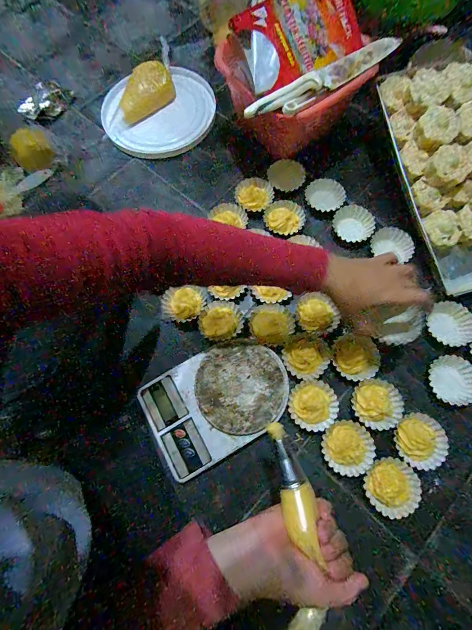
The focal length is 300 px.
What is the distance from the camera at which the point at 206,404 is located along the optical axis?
1.477 ft

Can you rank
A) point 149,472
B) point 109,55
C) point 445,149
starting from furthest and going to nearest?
point 109,55 → point 445,149 → point 149,472

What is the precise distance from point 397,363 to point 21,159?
79.6 centimetres

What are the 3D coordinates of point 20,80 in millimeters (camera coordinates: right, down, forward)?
(-494, -537, 693)

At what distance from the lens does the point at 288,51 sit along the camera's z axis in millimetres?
476

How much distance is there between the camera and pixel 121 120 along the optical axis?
657mm

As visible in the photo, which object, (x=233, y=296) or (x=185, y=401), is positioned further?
(x=233, y=296)

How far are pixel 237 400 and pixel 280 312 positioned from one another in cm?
15.9

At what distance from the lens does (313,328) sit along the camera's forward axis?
1.607 feet

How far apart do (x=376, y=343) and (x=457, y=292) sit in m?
0.165

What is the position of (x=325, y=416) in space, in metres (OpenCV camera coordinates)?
(0.135, 0.152, 0.454)

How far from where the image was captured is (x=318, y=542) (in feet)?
0.890

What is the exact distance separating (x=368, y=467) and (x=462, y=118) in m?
0.568

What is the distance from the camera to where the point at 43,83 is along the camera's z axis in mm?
683

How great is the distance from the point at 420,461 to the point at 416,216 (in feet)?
1.272

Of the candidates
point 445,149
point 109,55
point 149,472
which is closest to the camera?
point 149,472

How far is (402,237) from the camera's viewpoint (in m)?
0.525

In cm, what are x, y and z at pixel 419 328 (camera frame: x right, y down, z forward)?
(29.0, 2.1, 47.8)

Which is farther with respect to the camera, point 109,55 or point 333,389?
point 109,55

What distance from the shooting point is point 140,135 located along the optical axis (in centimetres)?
67.4

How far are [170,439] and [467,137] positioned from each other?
673mm

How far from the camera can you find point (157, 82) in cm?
62.9

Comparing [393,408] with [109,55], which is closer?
[393,408]
